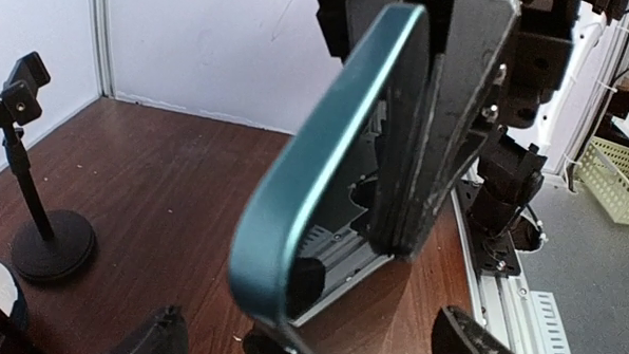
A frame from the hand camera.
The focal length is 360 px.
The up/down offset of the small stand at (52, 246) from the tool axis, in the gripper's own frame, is 15.1 cm down.
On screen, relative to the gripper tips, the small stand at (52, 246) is higher.
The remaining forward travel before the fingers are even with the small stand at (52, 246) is 17.8 cm.
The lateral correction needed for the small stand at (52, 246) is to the left.
